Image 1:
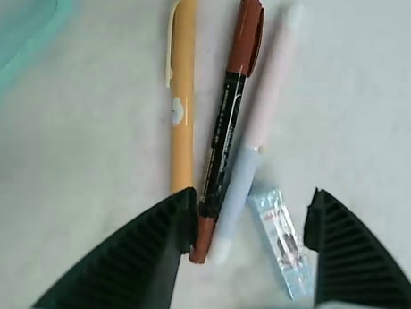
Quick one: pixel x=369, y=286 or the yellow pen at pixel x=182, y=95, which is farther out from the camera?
yellow pen at pixel x=182, y=95
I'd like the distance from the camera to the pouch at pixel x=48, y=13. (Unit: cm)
20
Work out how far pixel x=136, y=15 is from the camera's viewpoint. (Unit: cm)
21
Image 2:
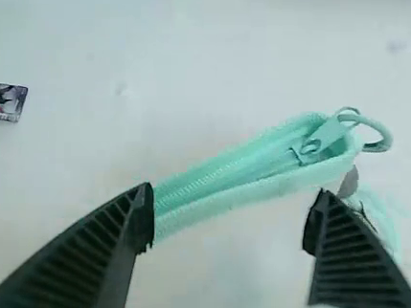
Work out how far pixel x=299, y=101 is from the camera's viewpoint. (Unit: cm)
41
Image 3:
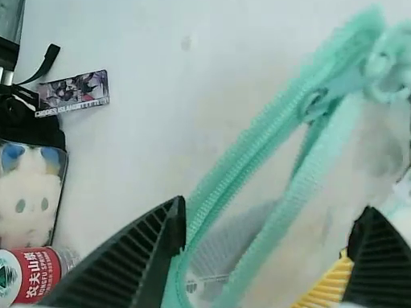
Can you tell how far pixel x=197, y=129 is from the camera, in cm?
39
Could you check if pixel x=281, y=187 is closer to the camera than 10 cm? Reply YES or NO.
NO.
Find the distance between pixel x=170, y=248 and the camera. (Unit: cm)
12
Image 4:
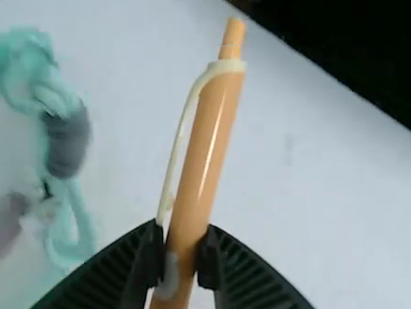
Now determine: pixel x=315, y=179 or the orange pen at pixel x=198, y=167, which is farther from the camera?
pixel x=315, y=179
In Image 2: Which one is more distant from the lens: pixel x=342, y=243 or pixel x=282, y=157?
pixel x=282, y=157
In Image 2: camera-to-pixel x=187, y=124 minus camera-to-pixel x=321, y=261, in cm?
33
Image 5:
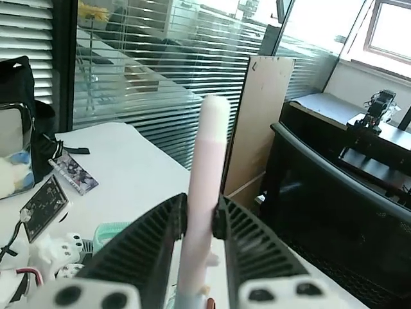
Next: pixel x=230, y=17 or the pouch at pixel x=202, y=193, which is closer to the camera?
pouch at pixel x=202, y=193
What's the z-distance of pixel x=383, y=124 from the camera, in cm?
133
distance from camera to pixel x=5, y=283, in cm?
38
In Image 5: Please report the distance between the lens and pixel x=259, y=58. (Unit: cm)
115
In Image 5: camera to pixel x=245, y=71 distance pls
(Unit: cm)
121
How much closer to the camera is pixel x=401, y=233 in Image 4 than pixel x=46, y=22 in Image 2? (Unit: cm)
21
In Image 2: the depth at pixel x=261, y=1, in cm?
49
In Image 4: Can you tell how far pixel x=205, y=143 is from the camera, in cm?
13
